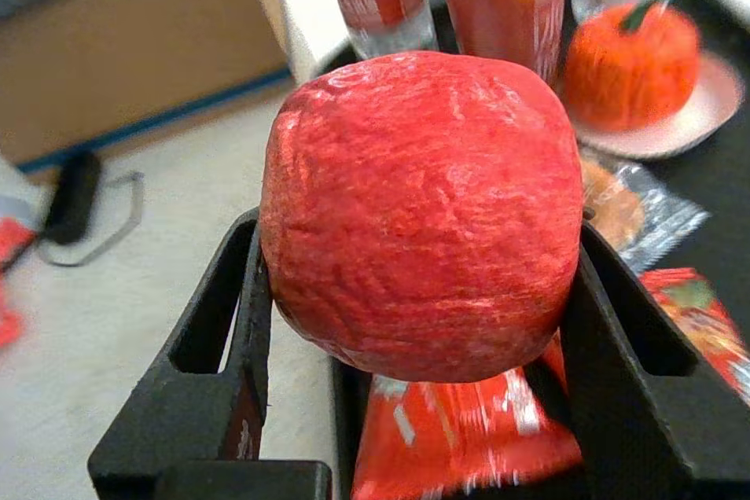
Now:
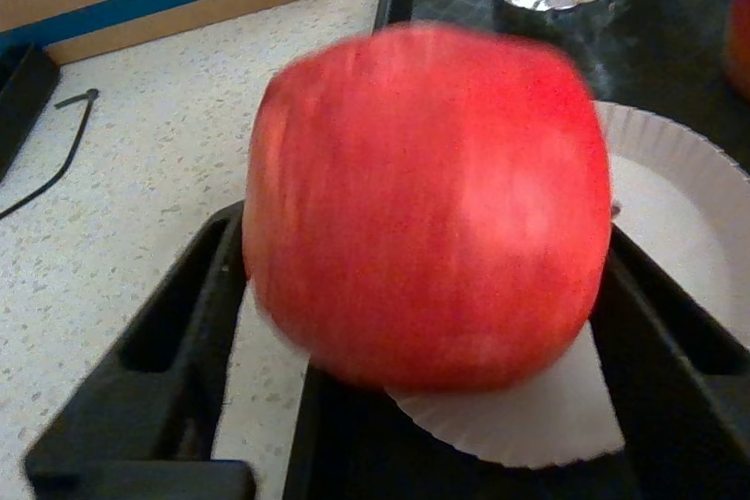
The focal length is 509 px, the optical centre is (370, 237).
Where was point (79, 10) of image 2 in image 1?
[119, 126]
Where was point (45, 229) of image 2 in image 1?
[132, 253]
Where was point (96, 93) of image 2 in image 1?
[139, 174]
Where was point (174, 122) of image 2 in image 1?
[200, 182]
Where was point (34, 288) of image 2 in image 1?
[138, 282]
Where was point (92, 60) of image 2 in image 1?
[127, 156]
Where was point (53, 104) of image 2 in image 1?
[107, 185]
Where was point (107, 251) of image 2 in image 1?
[181, 254]
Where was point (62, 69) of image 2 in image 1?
[106, 164]
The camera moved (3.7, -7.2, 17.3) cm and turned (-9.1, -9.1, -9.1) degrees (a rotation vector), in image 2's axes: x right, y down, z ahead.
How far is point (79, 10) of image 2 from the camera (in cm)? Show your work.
Same point in image 1: (119, 126)
Lens distortion: small
With the camera's turn undone = (119, 126) rotated by (9.1, 9.1, 9.1) degrees = (229, 15)
Disparity in x = 229 − 79 = 150 px
Pixels from centre = 229 − 370 = -141 px
Depth = (focal length × move right − pixels from centre × move ahead) / disparity = (509 × 3.7 − (-141) × 17.3) / 150 = (1883.3 − (-2439.3)) / 150 = 4322.6 / 150 = 28.8 cm
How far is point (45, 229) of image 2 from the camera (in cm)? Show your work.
Same point in image 1: (132, 253)
Lens distortion: small
With the camera's turn undone = (132, 253) rotated by (9.1, 9.1, 9.1) degrees = (229, 143)
Disparity in x = 229 − 45 = 184 px
Pixels from centre = 229 − 370 = -141 px
Depth = (focal length × move right − pixels from centre × move ahead) / disparity = (509 × 3.7 − (-141) × 17.3) / 184 = (1883.3 − (-2439.3)) / 184 = 4322.6 / 184 = 23.5 cm
